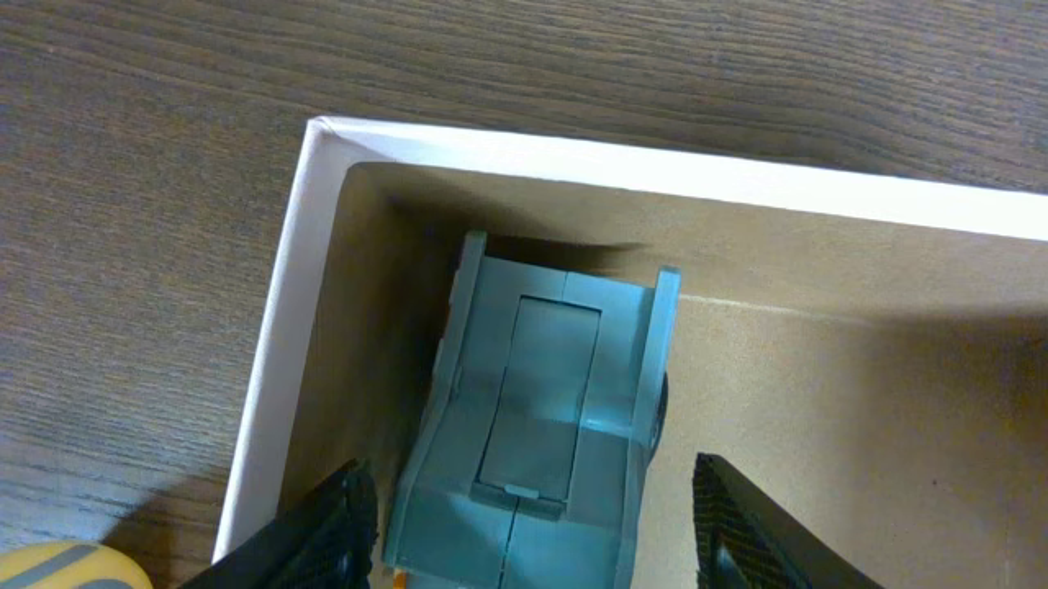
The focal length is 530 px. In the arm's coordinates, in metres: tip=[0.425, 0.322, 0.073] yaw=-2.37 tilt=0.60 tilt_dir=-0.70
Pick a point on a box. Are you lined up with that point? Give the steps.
Box: at (860, 357)
Spot straight below the gripper: (521, 479)
Error right in the image ≈ 0.104 m
Error up in the image ≈ 0.026 m
Image right, in the arm's axes = (cos(yaw), sin(yaw)) = (cos(-2.37), sin(-2.37)) = (-0.717, -0.697)
Image up, in the arm's axes = (-sin(yaw), cos(yaw)) = (0.697, -0.717)
Move = error right · image right + error up · image up = 0.104 · (-0.717, -0.697) + 0.026 · (0.697, -0.717) = (-0.056, -0.091) m
Goal = tip + move = (0.425, 0.322) + (-0.056, -0.091) = (0.369, 0.231) m
Length of the move = √((-0.056)² + (-0.091)²) = 0.107 m
Lined up (within 0.02 m)? 0.107 ≥ 0.02, so no
